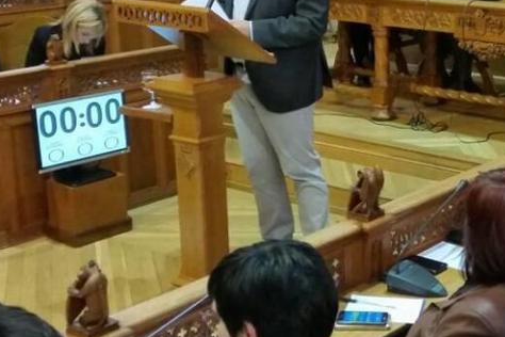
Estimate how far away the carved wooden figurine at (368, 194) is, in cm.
277.0
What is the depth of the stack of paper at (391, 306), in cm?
262.1
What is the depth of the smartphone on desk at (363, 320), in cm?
251.6
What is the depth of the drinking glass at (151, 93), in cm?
502.3
